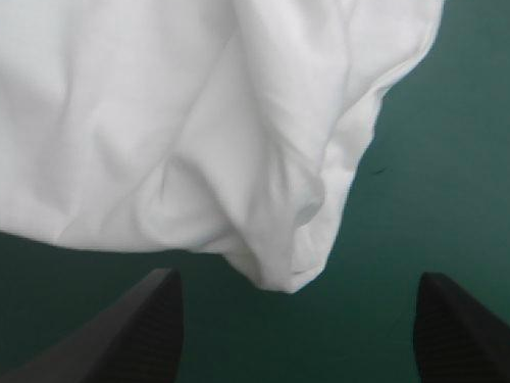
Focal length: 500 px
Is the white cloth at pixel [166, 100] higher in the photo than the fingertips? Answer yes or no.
Yes.

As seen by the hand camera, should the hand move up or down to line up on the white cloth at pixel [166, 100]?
Up.

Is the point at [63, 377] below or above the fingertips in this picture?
Below.

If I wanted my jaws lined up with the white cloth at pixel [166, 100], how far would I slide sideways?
Left by 5.7 centimetres.

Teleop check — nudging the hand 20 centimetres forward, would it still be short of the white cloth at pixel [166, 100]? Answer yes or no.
No.

